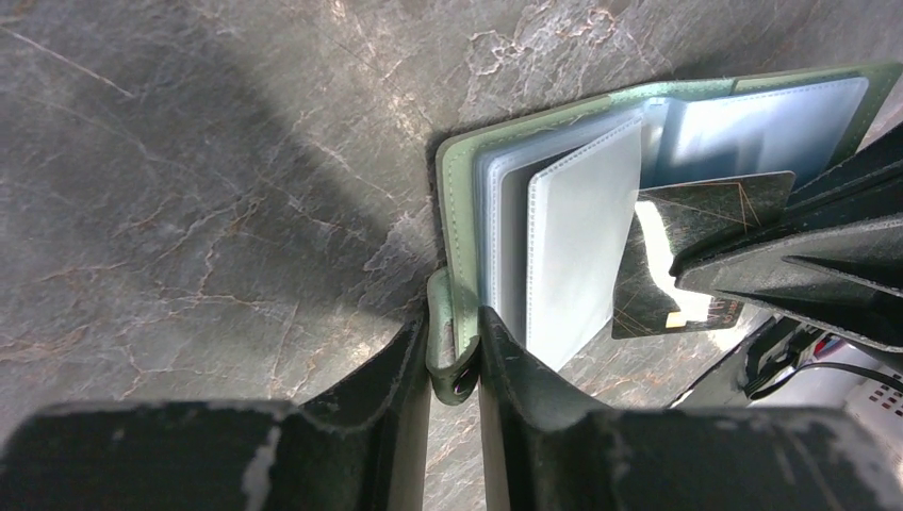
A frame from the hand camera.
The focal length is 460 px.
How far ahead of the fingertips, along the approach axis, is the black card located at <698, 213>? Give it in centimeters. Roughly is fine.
3 cm or so.

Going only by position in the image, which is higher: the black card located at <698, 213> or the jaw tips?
The black card located at <698, 213> is higher in the image.

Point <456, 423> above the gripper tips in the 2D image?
No.

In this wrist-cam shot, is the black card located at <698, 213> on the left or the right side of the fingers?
Right, that's it.

